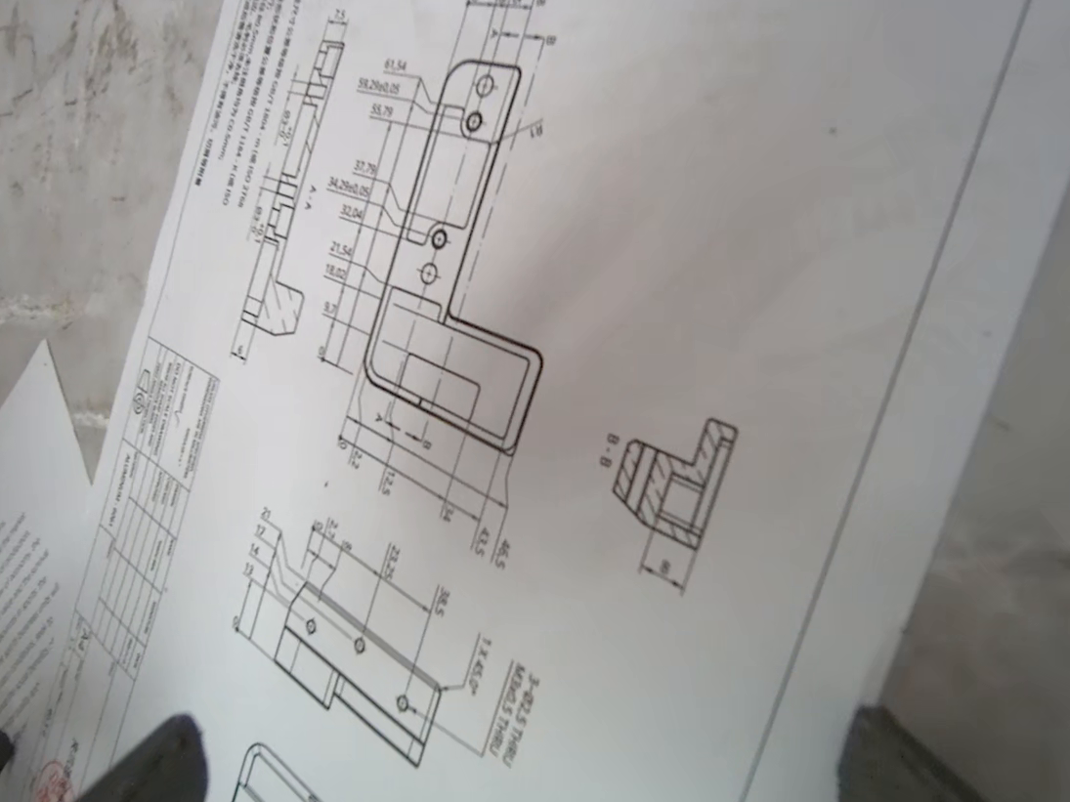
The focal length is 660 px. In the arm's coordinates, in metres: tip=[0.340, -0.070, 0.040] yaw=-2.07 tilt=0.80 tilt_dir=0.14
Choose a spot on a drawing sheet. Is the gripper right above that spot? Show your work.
Drawing sheet: at (627, 163)
Spot straight below the gripper: (599, 692)
Offset right in the image ≈ 0.009 m
Offset up in the image ≈ 0.090 m
Image right, in the arm's axes = (cos(yaw), sin(yaw)) = (cos(-2.07), sin(-2.07)) = (-0.479, -0.878)
Image up, in the arm's axes = (-sin(yaw), cos(yaw)) = (0.878, -0.479)
Move = offset right * image right + offset up * image up = 0.009 * (-0.479, -0.878) + 0.090 * (0.878, -0.479) = (0.075, -0.051) m
Target = tip + move = (0.340, -0.070) + (0.075, -0.051) = (0.415, -0.121) m
Distance to move = sqrt(0.075^2 + (-0.051)^2) = 0.091 m
Lined up (within 0.02 m)? 0.091 >= 0.02, so no
